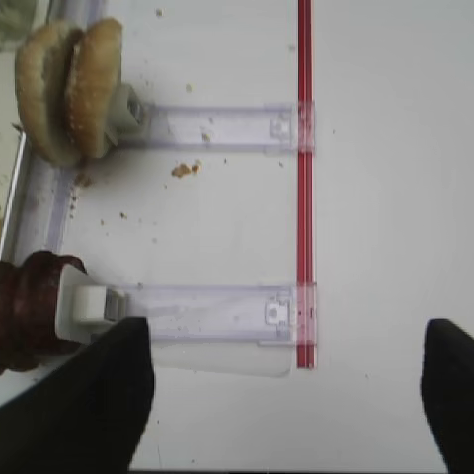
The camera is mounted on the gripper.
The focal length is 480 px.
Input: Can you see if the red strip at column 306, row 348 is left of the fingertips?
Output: No.
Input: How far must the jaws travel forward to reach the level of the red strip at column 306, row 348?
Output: Estimated 14.5 cm.
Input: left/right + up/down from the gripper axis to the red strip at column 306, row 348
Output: The gripper should go 1.2 cm right and 10.5 cm down.
